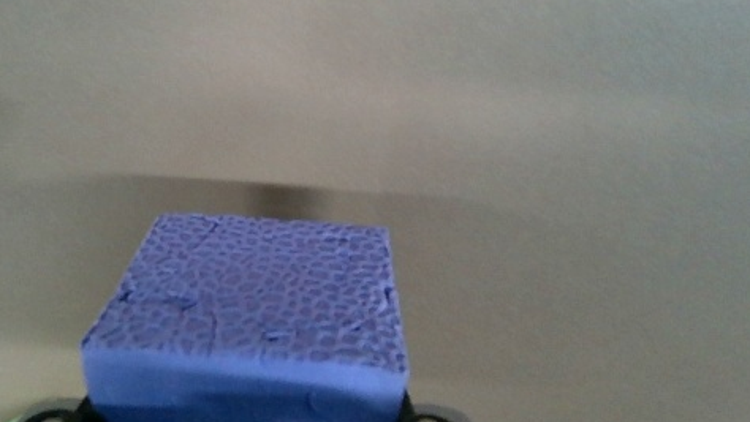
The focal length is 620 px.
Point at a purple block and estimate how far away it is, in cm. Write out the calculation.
Position in the image: (244, 353)
Edge pixels: (82, 359), (408, 372)
Size in the image = sqrt((408 - 82)^2 + (372 - 359)^2) = 326 px
Actual size: about 6.0 cm
Depth = focal length * actual size / size in the image = 620 * 6.0 / 326 = 11.4 cm
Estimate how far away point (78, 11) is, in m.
0.184
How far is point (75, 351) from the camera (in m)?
0.226
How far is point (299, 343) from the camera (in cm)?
11.6
